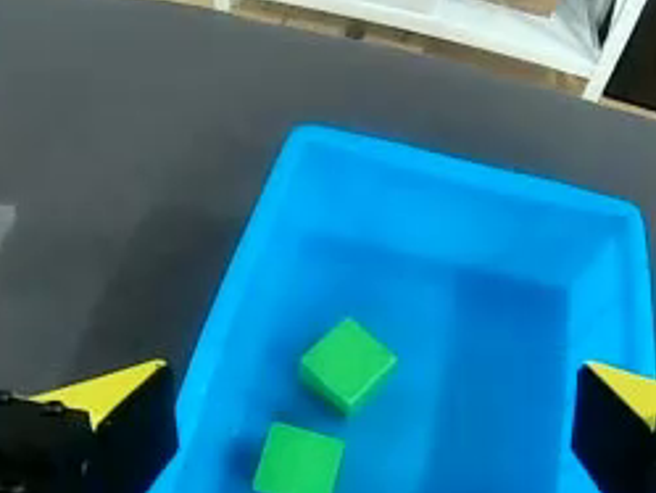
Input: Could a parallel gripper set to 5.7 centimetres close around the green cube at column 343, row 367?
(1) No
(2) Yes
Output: 2
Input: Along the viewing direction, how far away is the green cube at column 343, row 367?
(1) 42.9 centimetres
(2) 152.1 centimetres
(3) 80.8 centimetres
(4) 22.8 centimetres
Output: 4
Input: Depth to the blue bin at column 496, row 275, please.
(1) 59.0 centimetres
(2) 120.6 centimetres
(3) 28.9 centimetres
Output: 3
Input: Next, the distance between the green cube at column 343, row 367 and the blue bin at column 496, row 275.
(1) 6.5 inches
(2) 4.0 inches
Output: 2
